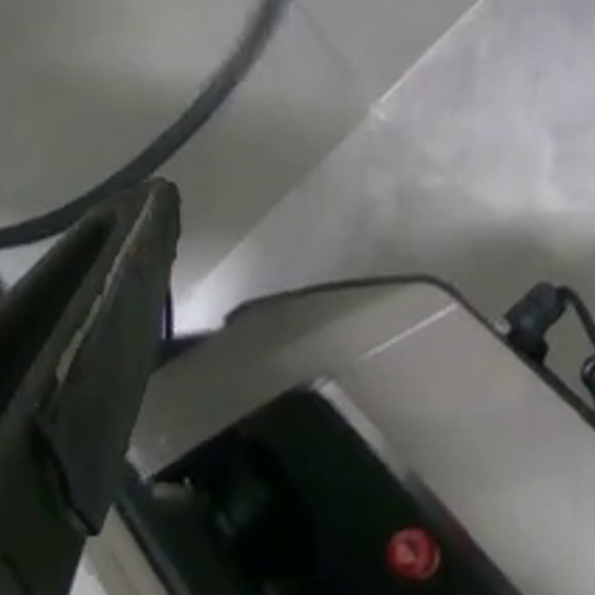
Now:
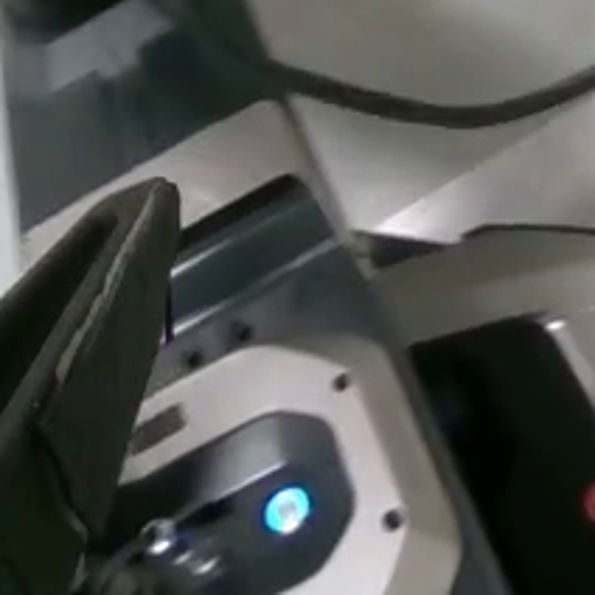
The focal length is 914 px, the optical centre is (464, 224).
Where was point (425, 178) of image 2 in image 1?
[191, 272]
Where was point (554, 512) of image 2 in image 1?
[362, 578]
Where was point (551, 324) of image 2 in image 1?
[323, 386]
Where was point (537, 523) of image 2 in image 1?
[349, 594]
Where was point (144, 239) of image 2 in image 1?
on the gripper
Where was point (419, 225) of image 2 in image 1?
[203, 310]
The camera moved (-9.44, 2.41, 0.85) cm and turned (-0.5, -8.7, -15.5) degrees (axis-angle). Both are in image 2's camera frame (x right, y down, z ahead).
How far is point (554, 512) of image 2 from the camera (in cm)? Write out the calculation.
Same point in image 1: (362, 578)
Lens distortion: small
Corrected for the turn = (362, 578) rotated by (0.5, 8.7, 15.5) degrees = (411, 543)
Disparity in x = 411 − 554 = -143 px
Pixels from centre = 411 − 464 = -53 px
Depth = (focal length × move right − pixels from centre × move ahead) ÷ disparity = (914 × (-9.44) − (-53) × 0.85) ÷ (-143) = (-8628.16 − (-45.05)) ÷ (-143) = -8583.11 ÷ (-143) = 60.0 cm
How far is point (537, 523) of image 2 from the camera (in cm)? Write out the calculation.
Same point in image 1: (349, 594)
Lens distortion: small
Corrected for the turn = (349, 594) rotated by (0.5, 8.7, 15.5) degrees = (395, 554)
Disparity in x = 395 − 537 = -142 px
Pixels from centre = 395 − 464 = -69 px
Depth = (focal length × move right − pixels from centre × move ahead) ÷ disparity = (914 × (-9.44) − (-69) × 0.85) ÷ (-142) = (-8628.16 − (-58.65)) ÷ (-142) = -8569.51 ÷ (-142) = 60.3 cm
